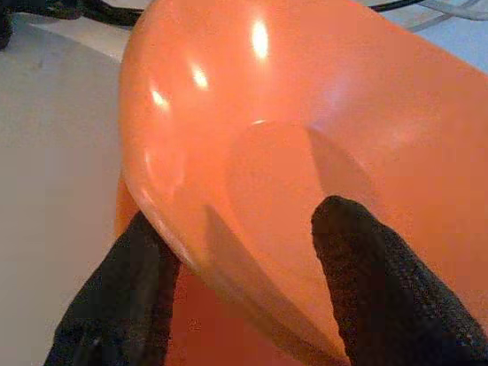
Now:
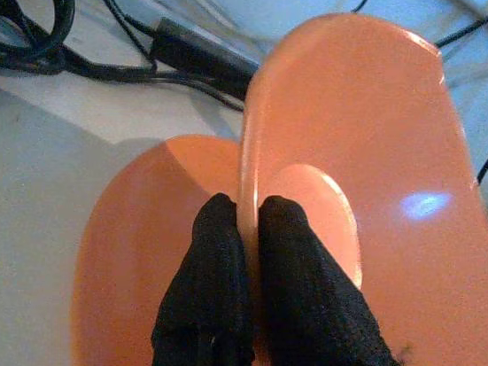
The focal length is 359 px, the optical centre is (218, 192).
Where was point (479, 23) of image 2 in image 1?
out of view
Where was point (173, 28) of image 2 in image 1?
out of view
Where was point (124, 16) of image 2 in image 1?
out of view
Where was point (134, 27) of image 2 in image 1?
out of view
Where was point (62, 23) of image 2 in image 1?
out of view
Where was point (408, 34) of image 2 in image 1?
out of view
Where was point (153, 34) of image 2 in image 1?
out of view
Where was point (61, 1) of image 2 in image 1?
out of view
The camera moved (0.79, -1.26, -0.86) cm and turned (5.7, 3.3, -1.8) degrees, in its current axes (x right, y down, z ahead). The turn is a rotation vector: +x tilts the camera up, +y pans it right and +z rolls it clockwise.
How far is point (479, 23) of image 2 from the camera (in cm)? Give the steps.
Same point in image 1: out of view, so can't triangulate
Estimated depth: about 35.7 cm
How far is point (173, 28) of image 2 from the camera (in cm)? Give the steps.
Same point in image 1: out of view, so can't triangulate
Estimated depth: about 39.6 cm
